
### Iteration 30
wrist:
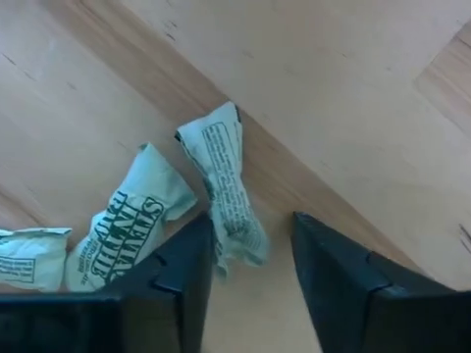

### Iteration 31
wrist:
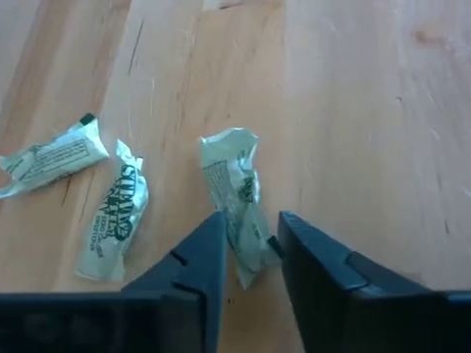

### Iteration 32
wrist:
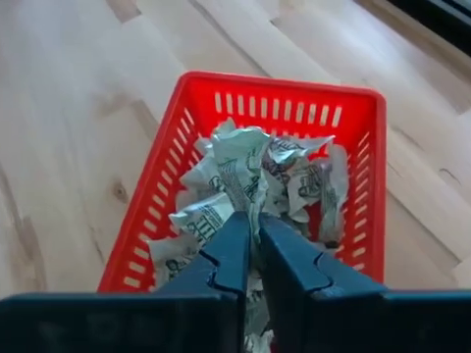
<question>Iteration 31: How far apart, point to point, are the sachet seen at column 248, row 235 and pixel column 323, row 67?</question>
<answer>Roughly 7.5 cm.</answer>
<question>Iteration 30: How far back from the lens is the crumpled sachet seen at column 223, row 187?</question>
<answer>Roughly 9.7 cm.</answer>
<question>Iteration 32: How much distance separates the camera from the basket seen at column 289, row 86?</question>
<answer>Roughly 17.5 cm.</answer>
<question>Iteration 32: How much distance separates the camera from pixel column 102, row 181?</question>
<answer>Roughly 22.3 cm.</answer>
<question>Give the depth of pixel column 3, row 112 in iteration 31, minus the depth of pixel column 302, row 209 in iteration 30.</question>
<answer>6.4 cm.</answer>
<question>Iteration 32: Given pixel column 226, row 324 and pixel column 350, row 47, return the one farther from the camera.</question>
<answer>Pixel column 350, row 47.</answer>
